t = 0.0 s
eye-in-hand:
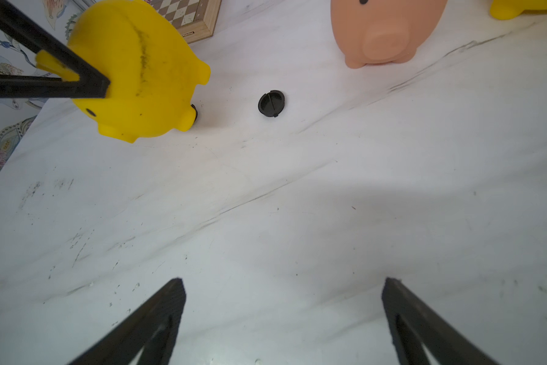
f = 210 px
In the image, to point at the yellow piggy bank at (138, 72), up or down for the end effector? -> Up.
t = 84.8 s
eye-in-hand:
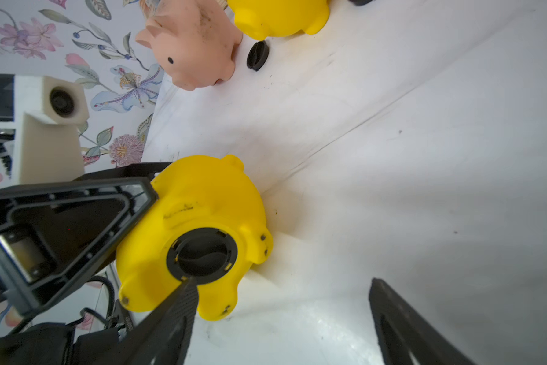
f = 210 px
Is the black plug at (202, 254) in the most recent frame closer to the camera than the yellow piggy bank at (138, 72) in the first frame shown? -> Yes.
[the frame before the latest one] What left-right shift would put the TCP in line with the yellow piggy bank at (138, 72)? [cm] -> 11.6cm left.
